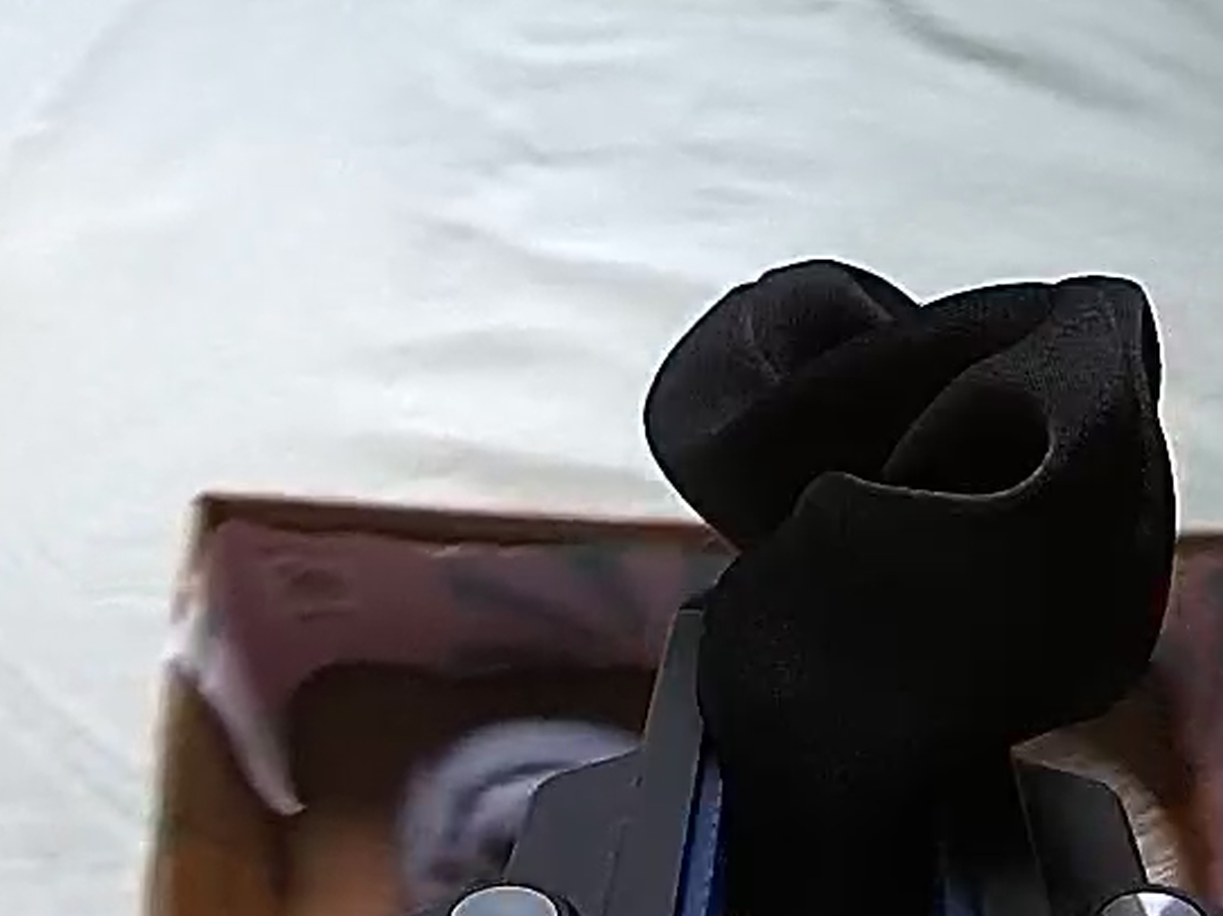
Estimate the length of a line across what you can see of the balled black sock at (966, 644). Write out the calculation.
True span ≈ 3.3 cm
Edge pixels: (700, 671), (1161, 625)
Span in pixels = √((1161 - 700)² + (671 - 625)²) = 463 px
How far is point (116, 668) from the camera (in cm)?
38.0
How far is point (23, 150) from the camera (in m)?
0.467
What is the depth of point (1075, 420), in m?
0.091
